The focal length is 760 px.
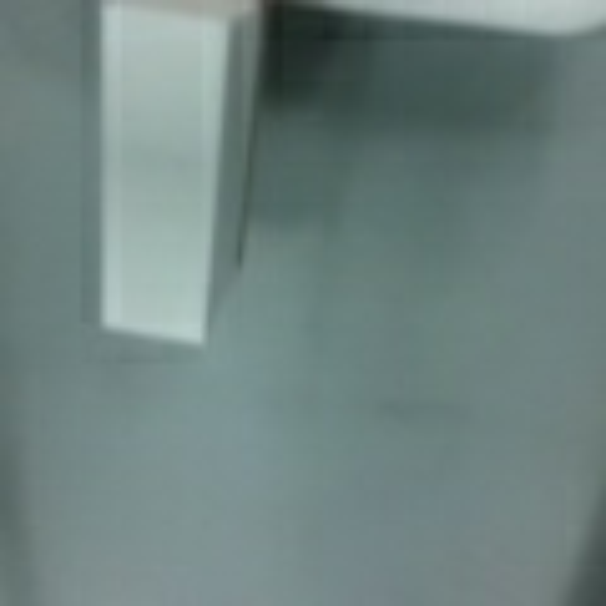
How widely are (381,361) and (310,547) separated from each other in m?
0.082

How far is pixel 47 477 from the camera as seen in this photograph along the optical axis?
0.266 m

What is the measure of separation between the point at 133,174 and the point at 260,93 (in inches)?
2.81

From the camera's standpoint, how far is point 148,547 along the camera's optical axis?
0.276m

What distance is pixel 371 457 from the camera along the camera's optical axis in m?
0.246

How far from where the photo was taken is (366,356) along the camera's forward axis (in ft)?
0.746

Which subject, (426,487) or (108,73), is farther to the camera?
(426,487)

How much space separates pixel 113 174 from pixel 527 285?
122 mm

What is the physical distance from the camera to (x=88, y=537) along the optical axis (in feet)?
0.908

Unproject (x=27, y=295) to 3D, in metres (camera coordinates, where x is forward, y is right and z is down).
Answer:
(0.230, -0.089, -0.009)

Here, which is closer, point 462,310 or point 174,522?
point 462,310

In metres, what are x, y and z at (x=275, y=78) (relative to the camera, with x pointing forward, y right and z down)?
(0.192, -0.013, -0.062)

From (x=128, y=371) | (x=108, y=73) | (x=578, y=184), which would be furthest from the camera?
(x=128, y=371)

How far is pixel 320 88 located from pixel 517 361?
9.5 centimetres

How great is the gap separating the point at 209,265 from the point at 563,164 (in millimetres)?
103

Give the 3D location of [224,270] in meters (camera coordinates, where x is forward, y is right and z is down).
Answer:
(0.157, -0.021, -0.012)

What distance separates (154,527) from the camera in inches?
10.69

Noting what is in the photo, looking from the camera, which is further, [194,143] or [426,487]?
[426,487]

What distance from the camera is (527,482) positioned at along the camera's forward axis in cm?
24.3

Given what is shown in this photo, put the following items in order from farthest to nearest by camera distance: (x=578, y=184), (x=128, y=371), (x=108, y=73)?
(x=128, y=371)
(x=578, y=184)
(x=108, y=73)

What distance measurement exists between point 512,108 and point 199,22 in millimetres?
97

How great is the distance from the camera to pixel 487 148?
19.4 centimetres

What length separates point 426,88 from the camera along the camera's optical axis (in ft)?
0.620
